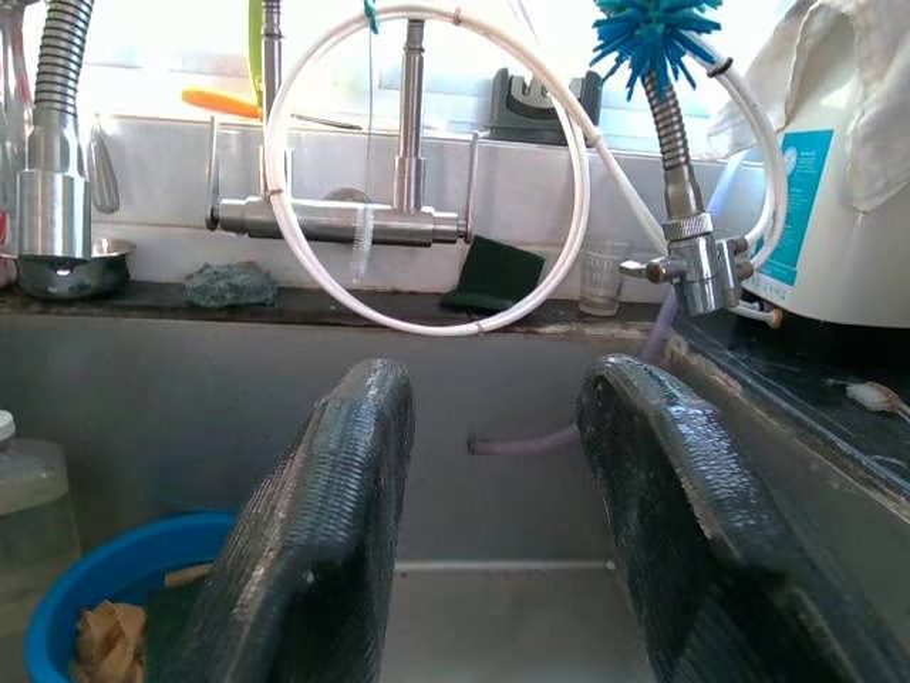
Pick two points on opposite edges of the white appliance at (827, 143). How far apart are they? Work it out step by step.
Actual size ~ 17.6 cm
Edges: (827, 39), (827, 320)
Size in the image = 320 - 39 = 281 px
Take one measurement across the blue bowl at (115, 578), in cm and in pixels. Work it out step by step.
Actual size ~ 5.0 cm
Edges: (93, 551), (138, 604)
Size in the image = sqrt((138 - 93)**2 + (604 - 551)**2) = 70 px
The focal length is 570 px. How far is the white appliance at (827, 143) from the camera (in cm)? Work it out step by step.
Depth = focal length * actual size / size in the image = 570 * 17.6 / 281 = 35.7 cm
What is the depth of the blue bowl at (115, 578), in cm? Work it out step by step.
Depth = focal length * actual size / size in the image = 570 * 5.0 / 70 = 40.7 cm
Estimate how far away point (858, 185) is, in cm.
33.1
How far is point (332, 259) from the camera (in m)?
0.42
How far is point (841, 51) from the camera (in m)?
0.34
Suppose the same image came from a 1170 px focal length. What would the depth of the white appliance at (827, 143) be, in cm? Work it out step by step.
Depth = focal length * actual size / size in the image = 1170 * 17.6 / 281 = 73.3 cm
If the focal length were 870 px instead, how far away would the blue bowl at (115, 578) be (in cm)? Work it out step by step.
Depth = focal length * actual size / size in the image = 870 * 5.0 / 70 = 62.1 cm
